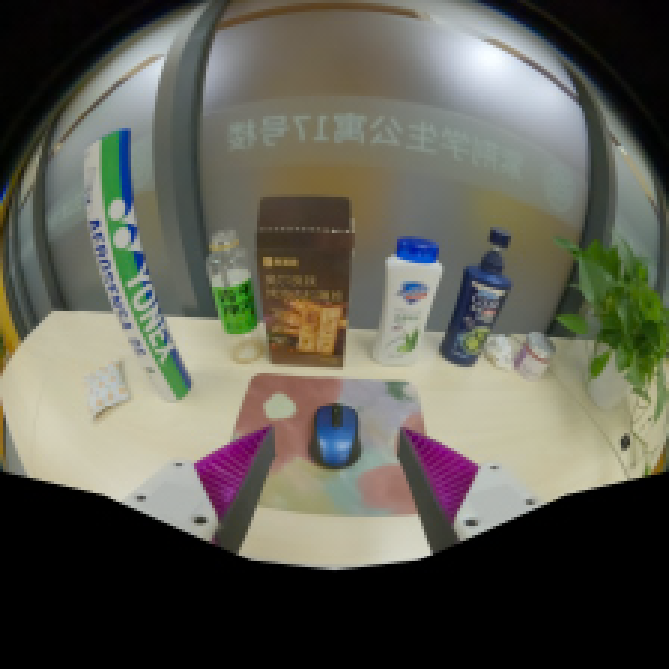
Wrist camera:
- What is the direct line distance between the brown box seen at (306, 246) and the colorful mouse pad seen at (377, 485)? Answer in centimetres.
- About 29 centimeters, straight-line.
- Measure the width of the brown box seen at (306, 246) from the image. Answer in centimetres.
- About 11 centimeters.
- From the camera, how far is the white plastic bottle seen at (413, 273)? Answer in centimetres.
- Looks like 32 centimeters.
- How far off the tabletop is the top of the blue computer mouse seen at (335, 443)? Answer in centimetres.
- It reaches 4 centimeters.
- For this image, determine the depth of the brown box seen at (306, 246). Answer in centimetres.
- It's 29 centimeters away.
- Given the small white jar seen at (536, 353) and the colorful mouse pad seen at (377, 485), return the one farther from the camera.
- The small white jar, it's more distant.
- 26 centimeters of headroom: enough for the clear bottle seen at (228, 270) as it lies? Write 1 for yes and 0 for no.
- 1
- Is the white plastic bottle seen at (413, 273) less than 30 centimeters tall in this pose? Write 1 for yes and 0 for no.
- 1
